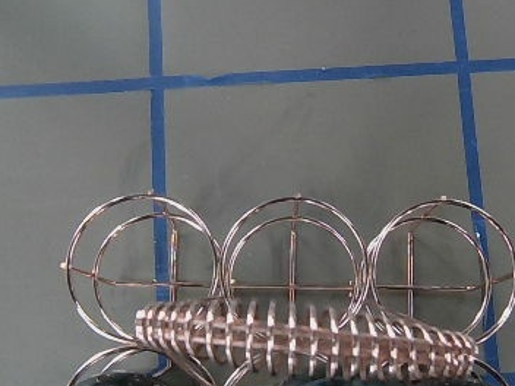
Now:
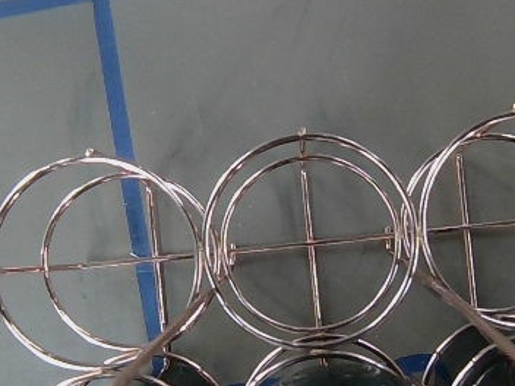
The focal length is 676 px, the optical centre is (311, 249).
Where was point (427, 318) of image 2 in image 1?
hidden
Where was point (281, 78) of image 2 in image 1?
[284, 162]
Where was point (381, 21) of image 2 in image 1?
[362, 129]
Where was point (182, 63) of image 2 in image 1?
[211, 143]
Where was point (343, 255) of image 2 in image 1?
[316, 298]
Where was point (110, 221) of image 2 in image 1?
[141, 253]
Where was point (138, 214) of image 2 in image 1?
[163, 250]
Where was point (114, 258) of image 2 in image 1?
[140, 280]
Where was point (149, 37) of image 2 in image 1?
[190, 121]
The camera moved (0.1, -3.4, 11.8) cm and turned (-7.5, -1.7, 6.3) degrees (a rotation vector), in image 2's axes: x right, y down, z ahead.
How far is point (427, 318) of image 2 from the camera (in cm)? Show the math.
Match in image 1: hidden, so can't triangulate
Depth ≈ 38.0 cm
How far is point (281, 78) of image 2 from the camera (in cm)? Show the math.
Match in image 1: (284, 162)
Lens distortion: small
Corrected for the turn = (284, 162) rotated by (7.5, 1.7, -6.3) degrees = (289, 73)
Parallax in x = 289 − 281 = 8 px, too small to triangulate
Depth ≈ 38.1 cm
